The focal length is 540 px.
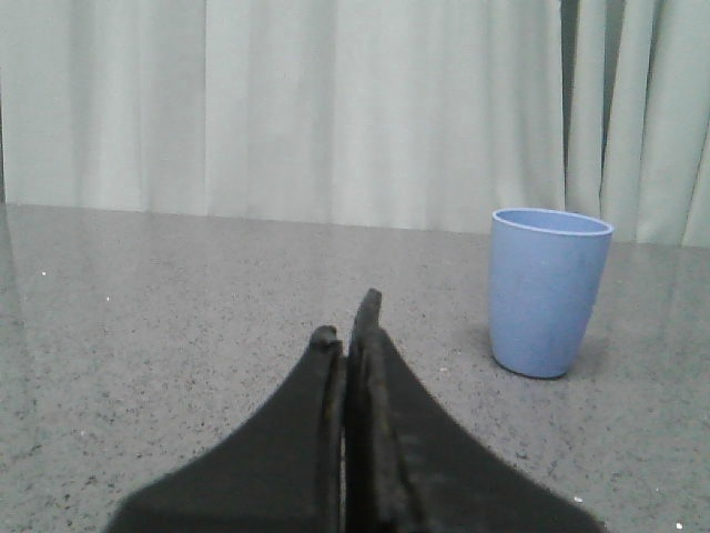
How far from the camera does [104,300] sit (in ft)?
1.537

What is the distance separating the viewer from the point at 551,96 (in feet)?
2.426

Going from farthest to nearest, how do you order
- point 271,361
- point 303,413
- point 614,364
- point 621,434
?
1. point 614,364
2. point 271,361
3. point 621,434
4. point 303,413

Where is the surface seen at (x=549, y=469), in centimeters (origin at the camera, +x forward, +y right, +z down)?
(28.4, 10.0, 11.7)

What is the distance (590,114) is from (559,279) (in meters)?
0.494

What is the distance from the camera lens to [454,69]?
2.441ft

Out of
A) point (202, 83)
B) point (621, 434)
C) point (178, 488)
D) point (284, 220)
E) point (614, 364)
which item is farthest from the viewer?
point (284, 220)

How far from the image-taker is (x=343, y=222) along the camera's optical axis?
80.6 cm

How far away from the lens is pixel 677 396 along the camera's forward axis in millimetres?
365

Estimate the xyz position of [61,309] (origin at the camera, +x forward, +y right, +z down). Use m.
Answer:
(0.445, -0.239, 0.055)

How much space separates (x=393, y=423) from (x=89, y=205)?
0.815m

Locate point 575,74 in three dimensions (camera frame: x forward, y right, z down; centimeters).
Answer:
(74.5, 29.8, -22.7)

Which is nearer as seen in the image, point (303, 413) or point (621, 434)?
point (303, 413)

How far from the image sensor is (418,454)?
0.230ft

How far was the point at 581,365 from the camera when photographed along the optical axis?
1.324 ft

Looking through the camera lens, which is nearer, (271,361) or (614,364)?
(271,361)

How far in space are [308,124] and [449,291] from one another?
0.345 meters

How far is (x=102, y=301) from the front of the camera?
0.468 meters

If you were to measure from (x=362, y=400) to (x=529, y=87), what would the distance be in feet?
2.390

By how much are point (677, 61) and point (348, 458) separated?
831 millimetres

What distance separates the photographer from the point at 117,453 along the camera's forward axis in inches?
10.79

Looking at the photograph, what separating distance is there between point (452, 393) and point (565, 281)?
4.01 inches

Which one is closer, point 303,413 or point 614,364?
point 303,413
